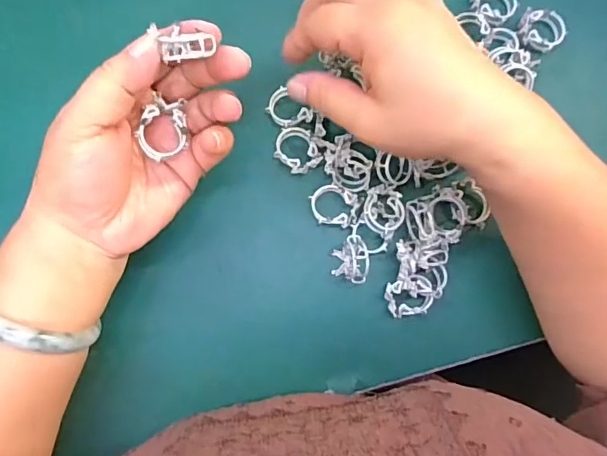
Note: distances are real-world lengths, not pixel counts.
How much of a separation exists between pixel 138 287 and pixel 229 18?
0.191 m

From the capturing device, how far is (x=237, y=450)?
224 millimetres

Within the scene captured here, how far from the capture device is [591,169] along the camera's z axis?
0.228 metres

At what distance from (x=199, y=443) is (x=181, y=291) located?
0.107 meters

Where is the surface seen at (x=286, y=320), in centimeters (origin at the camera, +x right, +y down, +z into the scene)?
(-1.1, 5.9, 31.4)

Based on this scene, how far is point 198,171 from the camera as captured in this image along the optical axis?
0.269m

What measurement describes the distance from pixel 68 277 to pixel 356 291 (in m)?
0.165

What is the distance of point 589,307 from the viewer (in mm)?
255

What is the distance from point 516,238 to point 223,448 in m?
0.181

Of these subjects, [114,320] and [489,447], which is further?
[114,320]

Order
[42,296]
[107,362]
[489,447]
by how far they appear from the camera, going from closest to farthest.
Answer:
1. [489,447]
2. [42,296]
3. [107,362]

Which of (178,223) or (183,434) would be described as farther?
(178,223)

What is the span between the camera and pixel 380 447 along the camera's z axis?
22.0cm

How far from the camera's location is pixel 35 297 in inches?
9.29

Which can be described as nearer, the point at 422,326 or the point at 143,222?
the point at 143,222

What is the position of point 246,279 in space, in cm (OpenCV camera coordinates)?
(-3.7, 3.3, 31.7)

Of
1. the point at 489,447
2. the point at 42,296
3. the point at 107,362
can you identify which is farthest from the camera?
the point at 107,362

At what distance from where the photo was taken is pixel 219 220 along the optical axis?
31.7 centimetres

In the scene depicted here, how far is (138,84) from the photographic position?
0.223 meters

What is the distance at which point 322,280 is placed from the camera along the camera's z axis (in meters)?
0.314

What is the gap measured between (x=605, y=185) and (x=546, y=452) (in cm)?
12.3

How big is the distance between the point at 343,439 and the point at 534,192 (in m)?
0.142

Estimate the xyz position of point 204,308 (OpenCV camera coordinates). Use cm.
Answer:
(-6.3, 5.1, 31.5)
